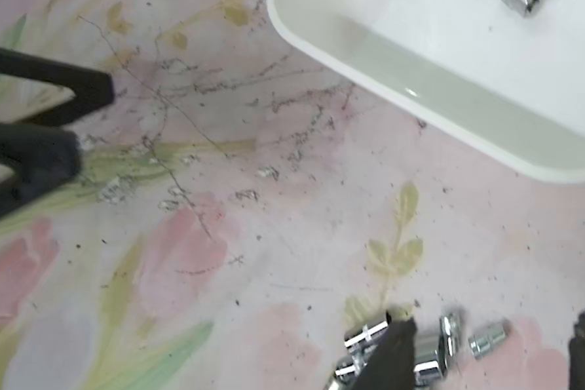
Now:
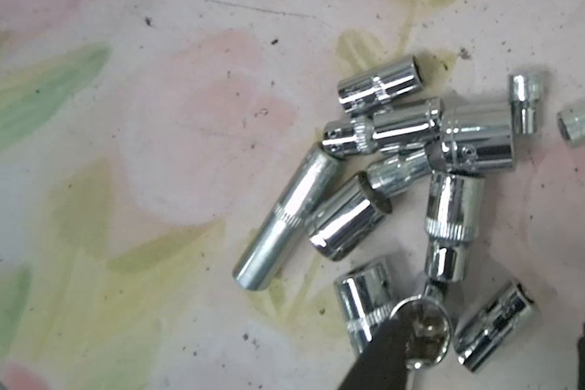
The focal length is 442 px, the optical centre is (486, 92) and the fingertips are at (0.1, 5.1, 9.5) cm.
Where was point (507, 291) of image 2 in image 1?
out of view
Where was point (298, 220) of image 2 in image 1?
out of view
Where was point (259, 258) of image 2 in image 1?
out of view
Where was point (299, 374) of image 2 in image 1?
out of view
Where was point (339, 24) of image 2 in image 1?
[346, 293]
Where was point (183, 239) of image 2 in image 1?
out of view
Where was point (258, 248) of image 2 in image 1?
out of view
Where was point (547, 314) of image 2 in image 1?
out of view
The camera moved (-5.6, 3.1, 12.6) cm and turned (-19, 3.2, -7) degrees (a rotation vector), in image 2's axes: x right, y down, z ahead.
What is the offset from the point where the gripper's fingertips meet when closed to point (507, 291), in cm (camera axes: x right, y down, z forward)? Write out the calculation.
Same point in image 1: out of view, so can't triangulate
Estimated depth ≈ 13.3 cm
Right of the camera ≈ 0.6 cm
Down from the camera ≈ 5.6 cm
From the fingertips = (right, down, depth) − fingertips = (0.6, 5.6, 13.3) − (0.1, 5.1, 9.5) = (0.5, 0.5, 3.8) cm
Is that point where the fingertips would close? no
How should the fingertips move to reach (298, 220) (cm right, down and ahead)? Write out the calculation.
Same point in image 1: out of view, so can't triangulate
Estimated depth ≈ 13.7 cm
Right of the camera ≈ -5.8 cm
Down from the camera ≈ 3.7 cm
From the fingertips = (right, down, depth) − fingertips = (-5.8, 3.7, 13.7) − (0.1, 5.1, 9.5) = (-5.9, -1.4, 4.2) cm
Is that point where the fingertips would close? no
